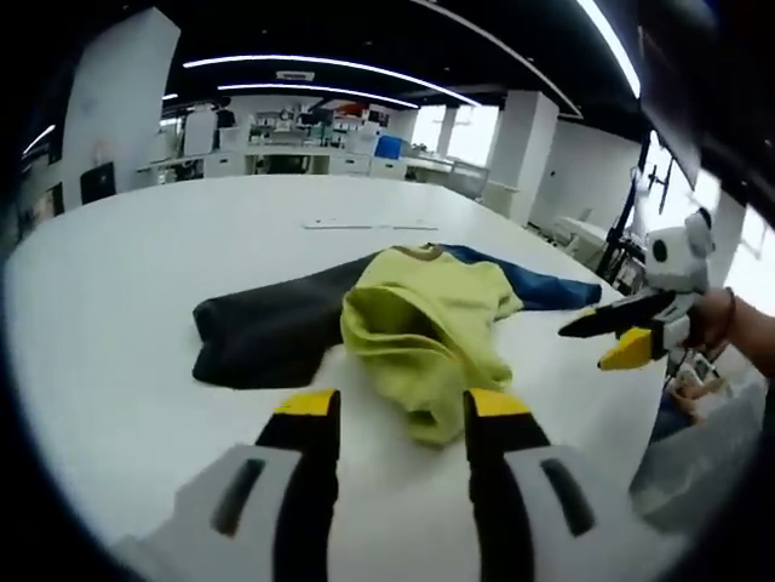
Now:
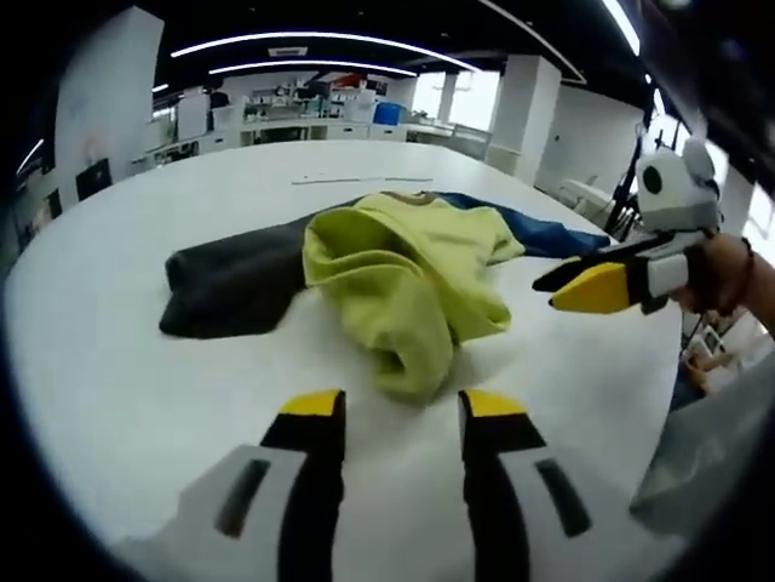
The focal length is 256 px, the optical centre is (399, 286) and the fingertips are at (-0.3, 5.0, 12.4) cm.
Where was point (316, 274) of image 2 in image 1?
[356, 344]
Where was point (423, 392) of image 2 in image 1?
[444, 438]
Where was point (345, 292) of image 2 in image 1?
[381, 361]
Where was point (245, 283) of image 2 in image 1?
[279, 338]
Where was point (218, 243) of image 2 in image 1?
[248, 294]
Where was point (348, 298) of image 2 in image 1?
[384, 367]
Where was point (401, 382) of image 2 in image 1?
[430, 434]
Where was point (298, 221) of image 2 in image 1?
[320, 274]
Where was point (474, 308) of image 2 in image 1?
[483, 372]
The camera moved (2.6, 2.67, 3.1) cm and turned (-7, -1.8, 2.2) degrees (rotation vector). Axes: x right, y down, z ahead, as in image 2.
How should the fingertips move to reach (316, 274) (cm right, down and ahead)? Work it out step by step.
In image 1: (356, 344)
Lens distortion: small
Corrected for the turn = (356, 344) rotated by (7, 1.8, -2.2) degrees = (367, 313)
Shift in x = 367 - 316 = 51 px
Pixels from centre = 367 - 399 = -32 px
Depth = (focal length * move right - pixels from centre * move ahead) / shift = (256 * 2.6 - (-32) * 3.1) / 51 = (665.6 - (-99.2)) / 51 = 764.8 / 51 = 15.0 cm
Right of the camera = (x - centre x) * depth / focal length = (316 - 399) * 15.0 / 256 = -4.9 cm
Down from the camera = (y - centre y) * depth / focal length = (274 - 286) * 15.0 / 256 = -0.7 cm
From the fingertips = (right, down, depth) - fingertips = (-4.9, -0.7, 15.0) - (-0.3, 5.0, 12.4) = (-4.6, -5.7, 2.6) cm
Between the fingers? no
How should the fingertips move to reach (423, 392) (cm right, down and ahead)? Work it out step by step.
In image 1: (444, 438)
Lens distortion: too large to triangulate
Depth ≈ 13.3 cm
Right of the camera ≈ 1.3 cm
Down from the camera ≈ 5.8 cm
From the fingertips = (right, down, depth) - fingertips = (1.3, 5.8, 13.3) - (-0.3, 5.0, 12.4) = (1.6, 0.8, 0.9) cm
Between the fingers? maybe
